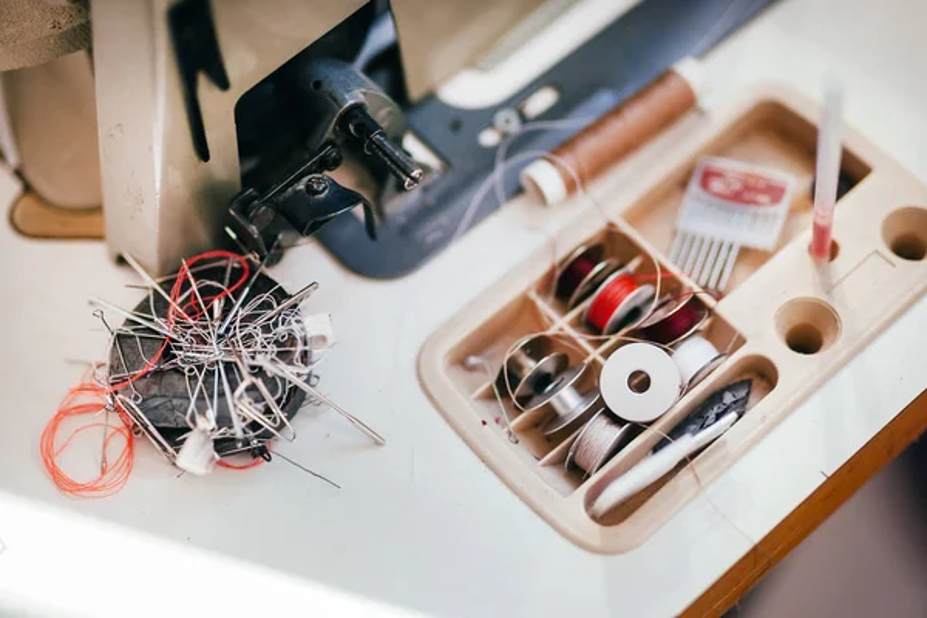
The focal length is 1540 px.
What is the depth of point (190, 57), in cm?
39.1
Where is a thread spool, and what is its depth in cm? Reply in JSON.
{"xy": [615, 133], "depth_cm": 45.1}
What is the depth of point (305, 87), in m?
0.420
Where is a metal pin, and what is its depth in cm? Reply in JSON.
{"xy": [322, 397], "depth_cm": 41.2}
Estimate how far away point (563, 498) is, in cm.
40.7
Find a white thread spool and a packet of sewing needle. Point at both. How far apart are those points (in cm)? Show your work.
White thread spool: at (640, 382), depth ≈ 41.7 cm
Packet of sewing needle: at (736, 203), depth ≈ 44.8 cm
Difference in the image plane ≈ 6.0 cm
Depth difference = 44.8 − 41.7 = 3.1 cm
Total distance = √(difference in the image plane² + depth difference²) = √(6.0² + 3.1²) = 6.8 cm
